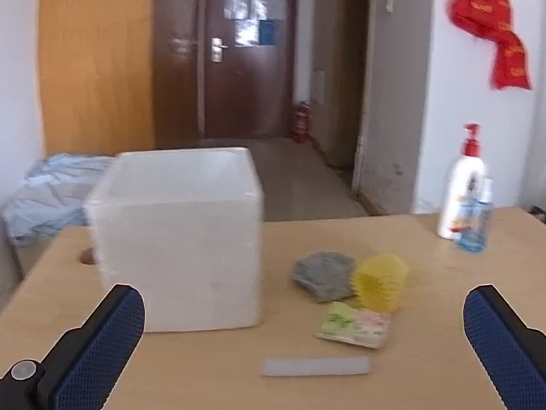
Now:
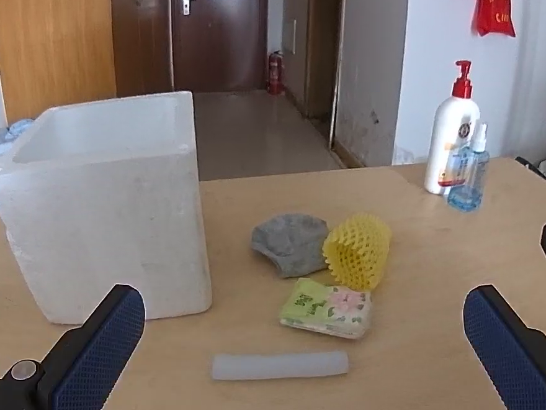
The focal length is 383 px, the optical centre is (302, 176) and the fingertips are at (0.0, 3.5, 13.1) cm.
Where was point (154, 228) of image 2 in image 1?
[224, 256]
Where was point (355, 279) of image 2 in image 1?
[377, 303]
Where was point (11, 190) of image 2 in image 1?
[105, 218]
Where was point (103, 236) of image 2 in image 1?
[182, 260]
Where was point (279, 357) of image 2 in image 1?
[315, 360]
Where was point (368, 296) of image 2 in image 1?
[387, 316]
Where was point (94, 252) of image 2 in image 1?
[173, 272]
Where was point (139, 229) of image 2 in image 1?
[212, 256]
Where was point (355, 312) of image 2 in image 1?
[377, 327]
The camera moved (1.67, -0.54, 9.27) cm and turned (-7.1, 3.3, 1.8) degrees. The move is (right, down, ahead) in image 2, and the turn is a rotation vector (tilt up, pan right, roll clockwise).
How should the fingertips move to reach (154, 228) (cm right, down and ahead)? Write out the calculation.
Same point in image 1: (224, 256)
Lens distortion: too large to triangulate
Depth by eye ≈ 27.2 cm
Right of the camera ≈ -11.2 cm
Down from the camera ≈ 3.9 cm
Offset = (right, down, depth) − fingertips = (-11.2, 3.9, 27.2) − (0.0, 3.5, 13.1) = (-11.2, 0.4, 14.1) cm
Would closing now pinch that exact spot? no
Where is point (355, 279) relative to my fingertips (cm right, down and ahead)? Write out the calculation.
Same point in image 1: (377, 303)
Lens distortion: too large to triangulate
Depth by eye ≈ 34.6 cm
Right of the camera ≈ 4.9 cm
Down from the camera ≈ 9.5 cm
Offset = (right, down, depth) − fingertips = (4.9, 9.5, 34.6) − (0.0, 3.5, 13.1) = (4.9, 6.0, 21.5) cm
Would closing now pinch that exact spot? no
